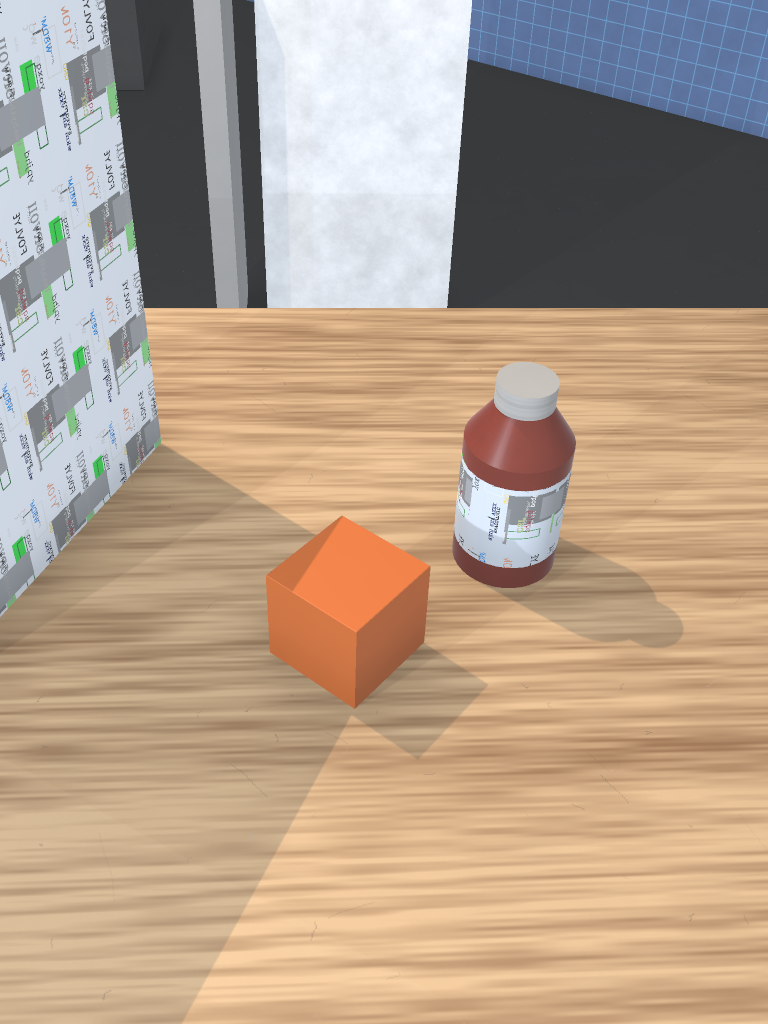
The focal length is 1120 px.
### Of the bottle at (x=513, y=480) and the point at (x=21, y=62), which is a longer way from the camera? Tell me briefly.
The bottle at (x=513, y=480).

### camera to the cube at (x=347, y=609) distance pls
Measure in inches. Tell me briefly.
About 19.6 in.

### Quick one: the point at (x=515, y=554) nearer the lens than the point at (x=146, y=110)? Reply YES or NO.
YES

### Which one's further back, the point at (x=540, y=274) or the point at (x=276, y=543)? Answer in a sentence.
The point at (x=540, y=274) is further away.

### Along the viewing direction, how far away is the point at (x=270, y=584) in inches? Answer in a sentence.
I'd estimate 20.2 in.

